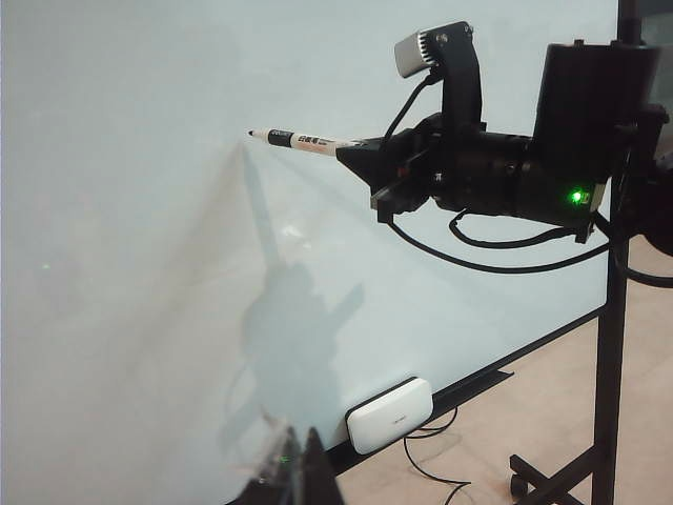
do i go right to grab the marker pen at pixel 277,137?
no
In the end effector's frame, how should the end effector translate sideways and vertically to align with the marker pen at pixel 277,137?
6.3 cm to the left and 5.0 cm down
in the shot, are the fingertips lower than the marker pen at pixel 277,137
yes
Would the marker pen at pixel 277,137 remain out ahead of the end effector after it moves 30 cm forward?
yes
